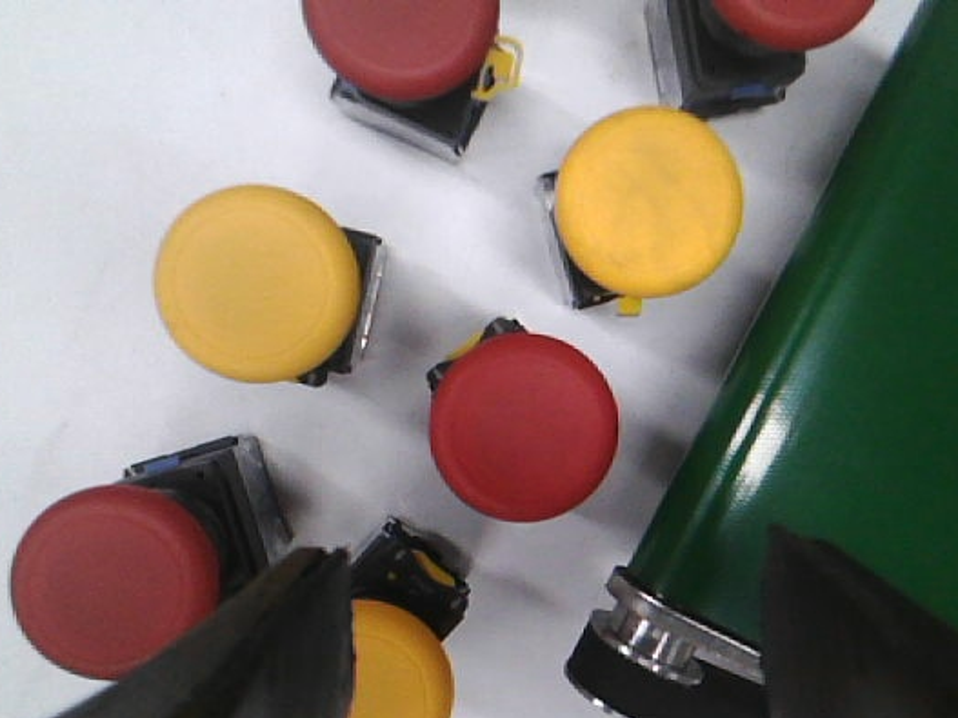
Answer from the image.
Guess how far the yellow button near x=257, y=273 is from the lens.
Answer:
17.1 cm
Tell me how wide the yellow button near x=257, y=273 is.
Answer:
3.8 cm
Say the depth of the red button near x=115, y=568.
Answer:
17.2 cm
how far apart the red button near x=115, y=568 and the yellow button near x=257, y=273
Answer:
6.2 cm
